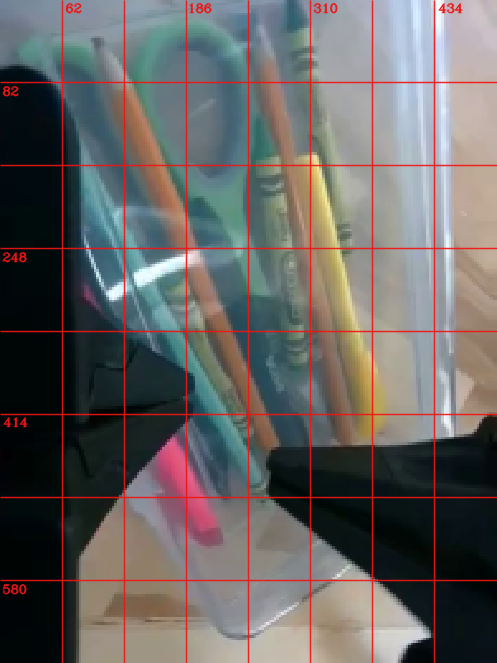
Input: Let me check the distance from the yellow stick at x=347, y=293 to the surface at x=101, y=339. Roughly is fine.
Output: 7 in
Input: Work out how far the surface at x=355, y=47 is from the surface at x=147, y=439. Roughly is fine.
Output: 7 in
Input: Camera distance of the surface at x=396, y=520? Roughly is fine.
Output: 5 in
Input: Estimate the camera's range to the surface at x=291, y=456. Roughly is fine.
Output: 6 in
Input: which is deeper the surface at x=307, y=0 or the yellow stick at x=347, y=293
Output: the yellow stick at x=347, y=293
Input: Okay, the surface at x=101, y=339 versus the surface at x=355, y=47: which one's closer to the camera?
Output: the surface at x=101, y=339
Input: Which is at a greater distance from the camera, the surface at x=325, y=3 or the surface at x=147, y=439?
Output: the surface at x=325, y=3
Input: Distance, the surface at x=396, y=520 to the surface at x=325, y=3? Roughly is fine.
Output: 7 in
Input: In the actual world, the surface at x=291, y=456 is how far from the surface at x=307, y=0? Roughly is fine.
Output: 7 in
